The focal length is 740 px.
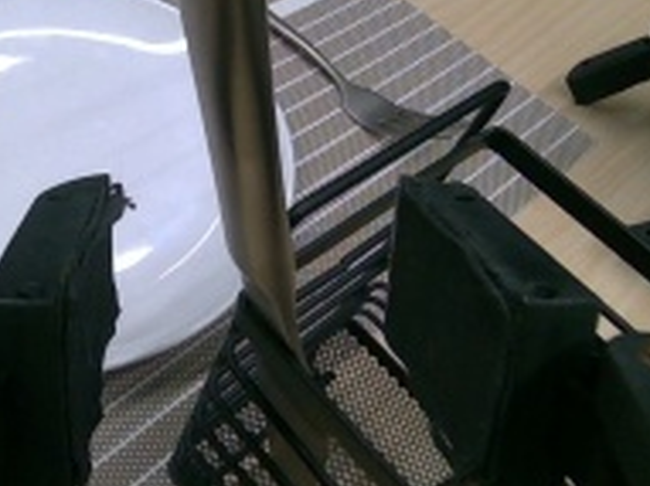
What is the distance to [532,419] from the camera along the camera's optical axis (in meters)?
0.080

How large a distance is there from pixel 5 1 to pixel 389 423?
0.800 ft

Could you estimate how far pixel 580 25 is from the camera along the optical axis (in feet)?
1.449

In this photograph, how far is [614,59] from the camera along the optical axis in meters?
0.379

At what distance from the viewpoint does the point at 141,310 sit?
0.258 meters

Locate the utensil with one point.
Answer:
(222, 49)

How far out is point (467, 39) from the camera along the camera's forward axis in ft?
1.342

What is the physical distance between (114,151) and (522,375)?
24.8cm

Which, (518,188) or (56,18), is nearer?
(56,18)

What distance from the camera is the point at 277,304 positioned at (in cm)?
11.9

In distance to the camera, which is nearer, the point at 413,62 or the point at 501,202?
the point at 501,202

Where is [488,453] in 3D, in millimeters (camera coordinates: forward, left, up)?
(81, -16, -22)

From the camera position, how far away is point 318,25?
383 millimetres

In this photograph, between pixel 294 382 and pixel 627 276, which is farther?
pixel 627 276

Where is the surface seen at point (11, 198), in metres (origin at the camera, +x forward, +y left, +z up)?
(0.271, 0.121, 0.017)

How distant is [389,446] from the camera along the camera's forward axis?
0.873 ft

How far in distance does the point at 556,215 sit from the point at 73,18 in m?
0.237

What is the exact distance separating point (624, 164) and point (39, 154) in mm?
276
